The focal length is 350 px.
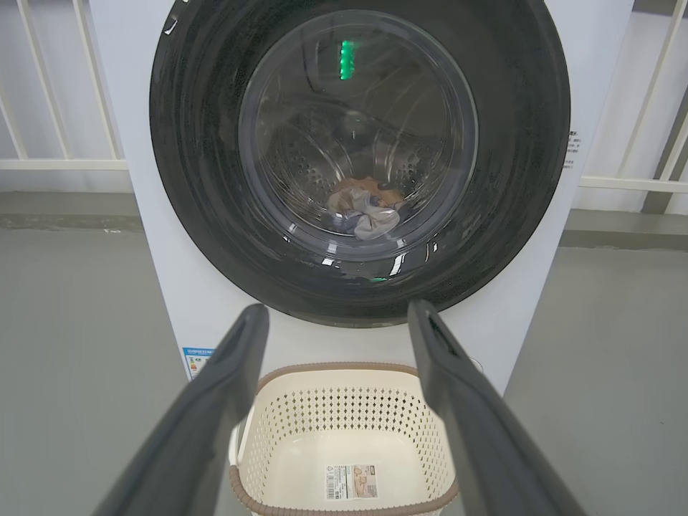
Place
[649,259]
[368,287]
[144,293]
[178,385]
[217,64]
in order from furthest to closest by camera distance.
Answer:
[649,259]
[144,293]
[178,385]
[368,287]
[217,64]

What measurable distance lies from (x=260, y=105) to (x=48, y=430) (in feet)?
2.14

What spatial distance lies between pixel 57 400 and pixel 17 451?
101 mm

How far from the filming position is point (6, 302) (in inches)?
34.74

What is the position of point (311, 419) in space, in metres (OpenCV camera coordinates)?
(-0.055, 0.271, 0.589)

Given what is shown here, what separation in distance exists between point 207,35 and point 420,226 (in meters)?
0.34

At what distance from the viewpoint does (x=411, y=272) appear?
0.47 metres

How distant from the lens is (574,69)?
0.38 m

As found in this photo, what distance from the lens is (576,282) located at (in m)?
1.06

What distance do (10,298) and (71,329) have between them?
10.52 inches

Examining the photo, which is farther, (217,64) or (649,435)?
(649,435)

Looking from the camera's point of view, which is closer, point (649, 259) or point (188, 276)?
point (188, 276)

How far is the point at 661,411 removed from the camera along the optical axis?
64.0 cm

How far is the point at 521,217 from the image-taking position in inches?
16.66

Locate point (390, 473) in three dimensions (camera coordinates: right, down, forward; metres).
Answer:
(0.070, 0.331, 0.537)

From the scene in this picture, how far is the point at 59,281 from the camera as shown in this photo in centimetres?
95.8

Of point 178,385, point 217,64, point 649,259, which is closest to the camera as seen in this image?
point 217,64

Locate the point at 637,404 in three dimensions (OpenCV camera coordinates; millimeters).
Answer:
(568, 285, 656)

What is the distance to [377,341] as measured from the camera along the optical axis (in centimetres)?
57.5

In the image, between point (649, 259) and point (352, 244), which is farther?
point (649, 259)

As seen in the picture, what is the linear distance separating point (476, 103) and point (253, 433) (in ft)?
1.68

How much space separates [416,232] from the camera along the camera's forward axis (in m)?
0.50

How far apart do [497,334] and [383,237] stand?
0.804 ft
